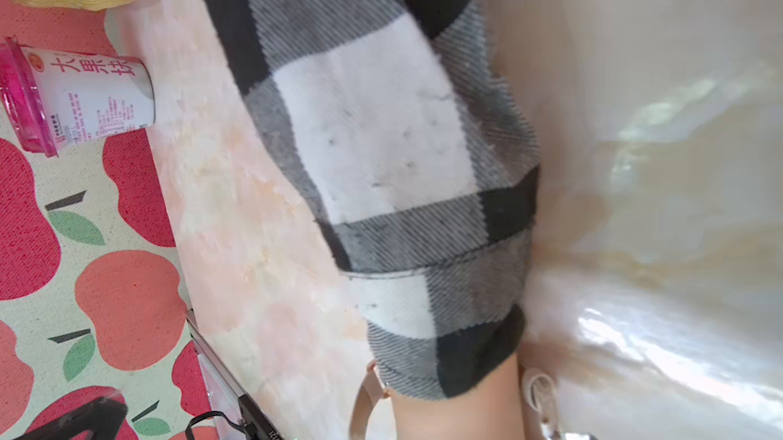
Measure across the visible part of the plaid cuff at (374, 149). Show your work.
Actual span ≈ 5.4 cm
Opposite edges: (290, 181), (511, 99)
Apparent span = sqrt((511 - 290)^2 + (181 - 99)^2) = 236 px
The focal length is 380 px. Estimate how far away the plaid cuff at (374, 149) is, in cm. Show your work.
Distance = focal length * actual span / apparent span = 380 * 5.4 / 236 = 8.7 cm
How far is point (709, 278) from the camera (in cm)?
8.7
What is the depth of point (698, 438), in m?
0.10
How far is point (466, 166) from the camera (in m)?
0.08
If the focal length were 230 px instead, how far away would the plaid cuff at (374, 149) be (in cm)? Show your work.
Distance = focal length * actual span / apparent span = 230 * 5.4 / 236 = 5.3 cm
